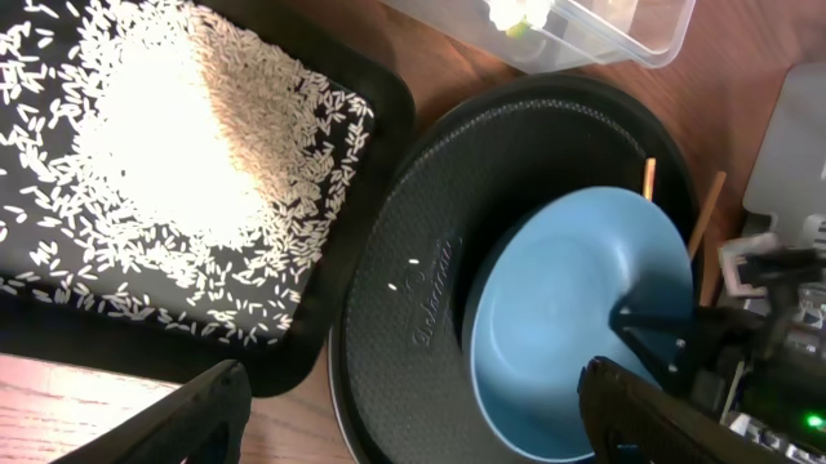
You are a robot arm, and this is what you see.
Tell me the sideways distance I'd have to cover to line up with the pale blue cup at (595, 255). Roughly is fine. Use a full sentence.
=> The sideways correction needed to align the end effector with the pale blue cup at (595, 255) is 6 inches right.
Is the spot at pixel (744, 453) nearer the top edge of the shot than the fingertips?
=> No.
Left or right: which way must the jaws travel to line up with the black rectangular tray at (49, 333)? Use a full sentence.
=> Relative to my fingers, the black rectangular tray at (49, 333) is on my left.
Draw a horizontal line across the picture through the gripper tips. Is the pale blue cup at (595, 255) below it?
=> No.
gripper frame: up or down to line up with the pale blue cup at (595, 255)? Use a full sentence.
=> In the tool frame, pointing straight at the pale blue cup at (595, 255) requires the gripper to move down.
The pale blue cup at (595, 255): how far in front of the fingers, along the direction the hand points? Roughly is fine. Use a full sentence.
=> The forward offset of the pale blue cup at (595, 255) from the gripper's fingertips along the approach axis is 9 inches.
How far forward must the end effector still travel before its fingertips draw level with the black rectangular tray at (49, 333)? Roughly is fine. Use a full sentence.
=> Measured along the approach axis, the fingertips are short of the black rectangular tray at (49, 333) by 3 inches.
